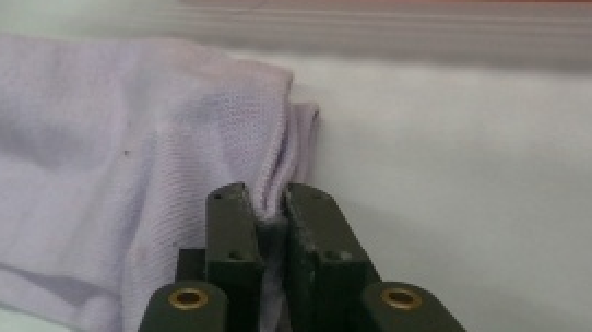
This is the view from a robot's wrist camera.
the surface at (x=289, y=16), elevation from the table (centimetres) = 0
